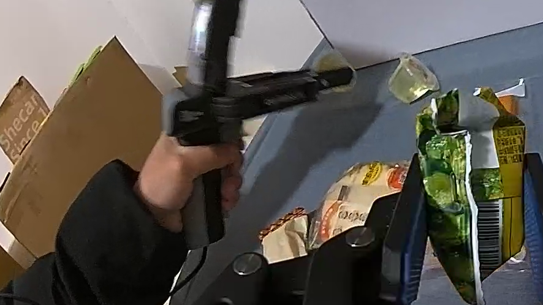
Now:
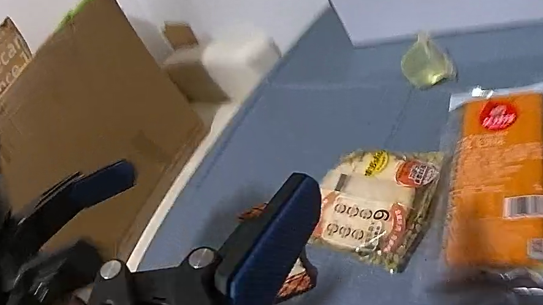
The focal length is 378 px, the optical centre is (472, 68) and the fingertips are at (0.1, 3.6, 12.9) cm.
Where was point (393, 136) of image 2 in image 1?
[386, 147]
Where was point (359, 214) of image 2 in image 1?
[358, 217]
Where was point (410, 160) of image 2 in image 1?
[399, 167]
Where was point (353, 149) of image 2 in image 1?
[352, 163]
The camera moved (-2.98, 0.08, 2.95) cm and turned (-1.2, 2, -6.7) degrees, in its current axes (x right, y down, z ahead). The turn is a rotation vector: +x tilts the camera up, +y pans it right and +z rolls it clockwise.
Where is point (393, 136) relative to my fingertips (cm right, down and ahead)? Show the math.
In image 1: (386, 147)
Lens distortion: small
With the camera's turn undone = (386, 147) rotated by (1.2, -2, 6.7) degrees = (364, 128)
Shift in x = 364 - 393 = -29 px
Pixels from centre = 364 - 472 = -108 px
Depth = (focal length * move right - pixels from centre * move ahead) / shift = (378 * (-2.98) - (-108) * 2.95) / (-29) = (-1126.44 - (-318.6)) / (-29) = -807.84 / (-29) = 27.9 cm
Right of the camera ~ -6.0 cm
Down from the camera ~ 5.2 cm
Offset = (right, down, depth) - fingertips = (-6.0, 5.2, 27.9) - (0.1, 3.6, 12.9) = (-6.1, 1.6, 15.0) cm
Would the fingertips close on that exact spot? no
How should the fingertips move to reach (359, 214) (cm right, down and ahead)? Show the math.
In image 1: (358, 217)
Lens distortion: too large to triangulate
Depth by eye ~ 20.7 cm
Right of the camera ~ -6.8 cm
Down from the camera ~ 8.7 cm
Offset = (right, down, depth) - fingertips = (-6.8, 8.7, 20.7) - (0.1, 3.6, 12.9) = (-6.9, 5.1, 7.8) cm
Would the fingertips close on that exact spot? no
